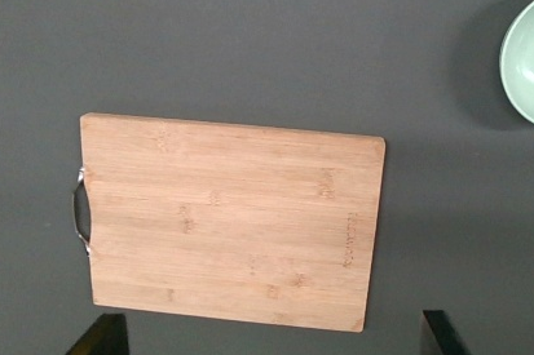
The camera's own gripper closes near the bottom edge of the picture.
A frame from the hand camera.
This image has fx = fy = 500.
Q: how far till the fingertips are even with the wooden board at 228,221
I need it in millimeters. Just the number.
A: 396
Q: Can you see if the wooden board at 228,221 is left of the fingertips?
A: yep
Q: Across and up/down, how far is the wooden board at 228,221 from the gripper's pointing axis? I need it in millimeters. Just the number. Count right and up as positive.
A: -80, -47
